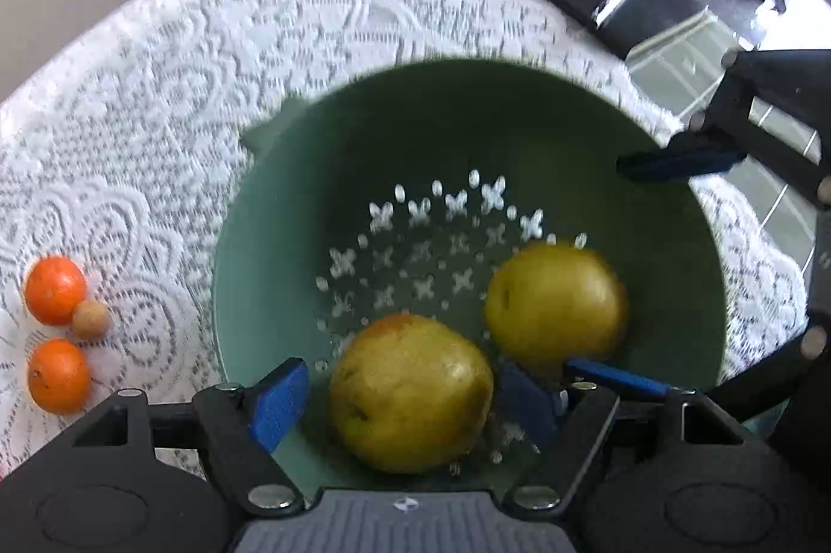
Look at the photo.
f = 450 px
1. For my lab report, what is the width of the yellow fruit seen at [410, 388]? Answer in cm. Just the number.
5.8
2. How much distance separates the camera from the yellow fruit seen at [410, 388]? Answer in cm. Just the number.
14.6
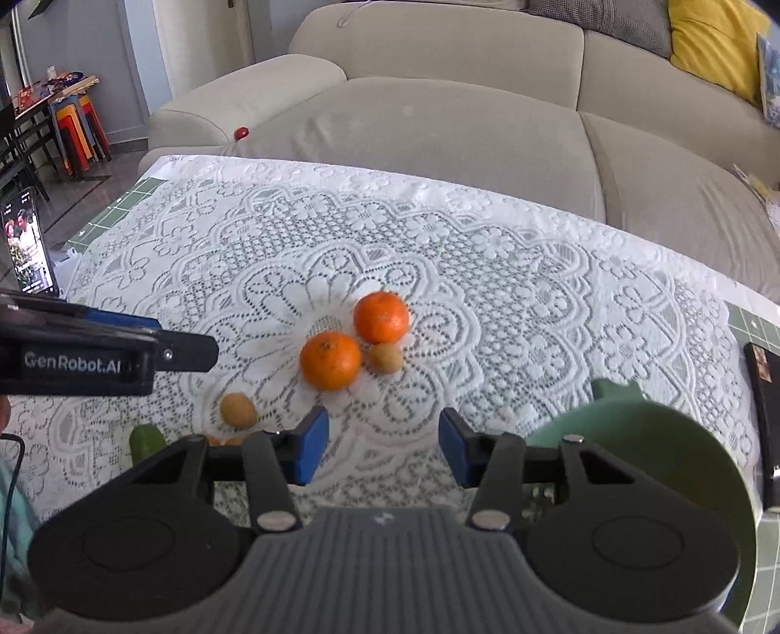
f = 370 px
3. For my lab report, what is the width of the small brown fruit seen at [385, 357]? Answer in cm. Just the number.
2.7
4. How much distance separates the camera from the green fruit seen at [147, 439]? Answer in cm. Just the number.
21.1
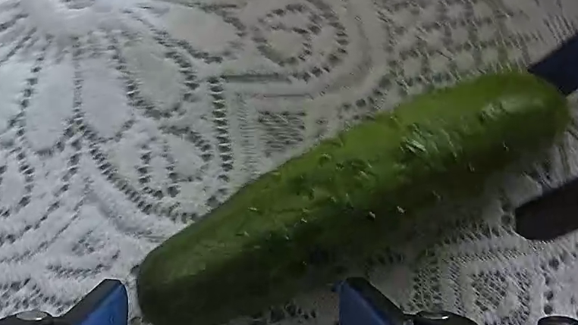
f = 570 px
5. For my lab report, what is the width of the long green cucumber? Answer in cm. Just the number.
3.4
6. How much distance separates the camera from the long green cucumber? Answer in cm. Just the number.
15.6
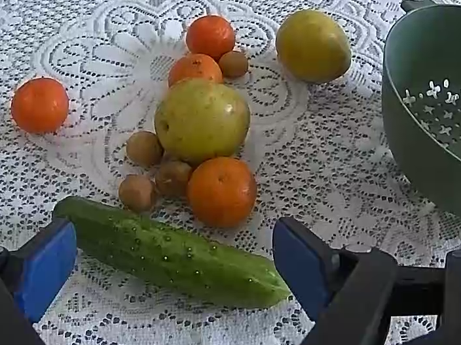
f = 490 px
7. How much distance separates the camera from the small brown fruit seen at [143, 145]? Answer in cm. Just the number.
36.1
